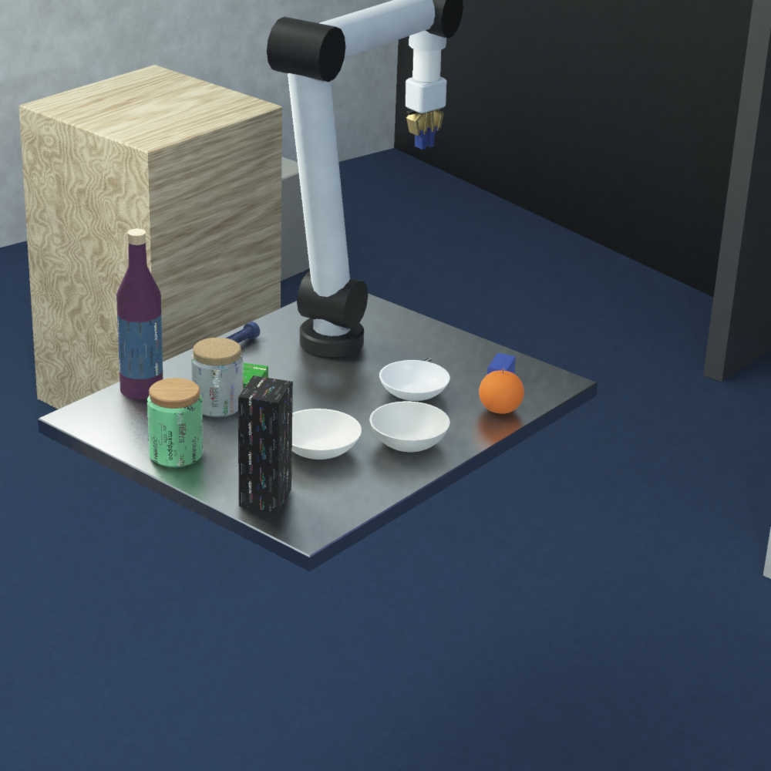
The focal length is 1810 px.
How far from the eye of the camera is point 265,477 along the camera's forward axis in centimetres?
282.6

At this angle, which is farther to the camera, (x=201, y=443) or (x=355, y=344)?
(x=355, y=344)

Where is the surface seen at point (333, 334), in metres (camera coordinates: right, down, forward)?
(-0.096, -0.095, 3.331)

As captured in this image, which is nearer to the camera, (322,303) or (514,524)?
(322,303)

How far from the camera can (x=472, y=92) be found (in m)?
6.264

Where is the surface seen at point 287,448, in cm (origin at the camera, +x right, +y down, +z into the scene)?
(-15.4, 9.9, 285.3)

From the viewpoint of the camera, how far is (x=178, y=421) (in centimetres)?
291.7

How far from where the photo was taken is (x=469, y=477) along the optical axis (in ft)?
15.123

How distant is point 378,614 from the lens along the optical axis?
406.6 centimetres

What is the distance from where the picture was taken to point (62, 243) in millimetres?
4580

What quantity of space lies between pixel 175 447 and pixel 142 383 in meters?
0.250

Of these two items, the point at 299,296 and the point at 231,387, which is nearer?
the point at 231,387

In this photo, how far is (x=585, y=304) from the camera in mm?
5548

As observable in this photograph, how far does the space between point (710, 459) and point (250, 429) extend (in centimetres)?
221.5

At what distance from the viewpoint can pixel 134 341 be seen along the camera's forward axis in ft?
10.211

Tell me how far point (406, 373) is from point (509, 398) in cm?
22.4

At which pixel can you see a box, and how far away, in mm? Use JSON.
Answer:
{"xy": [264, 443], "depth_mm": 2798}

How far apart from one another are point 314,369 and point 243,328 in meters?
0.187
